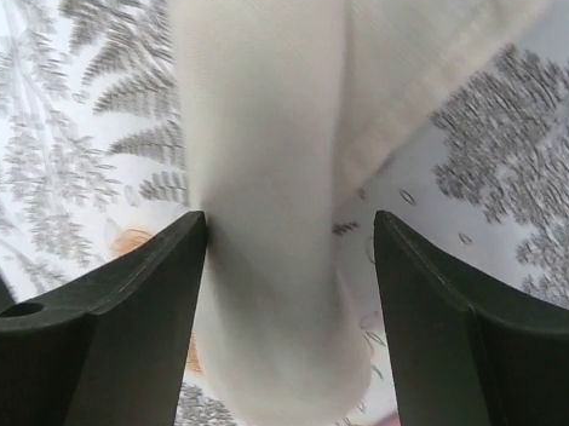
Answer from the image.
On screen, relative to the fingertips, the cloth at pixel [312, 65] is higher.
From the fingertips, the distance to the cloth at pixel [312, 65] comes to 49 mm.
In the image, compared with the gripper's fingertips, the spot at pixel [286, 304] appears lower.
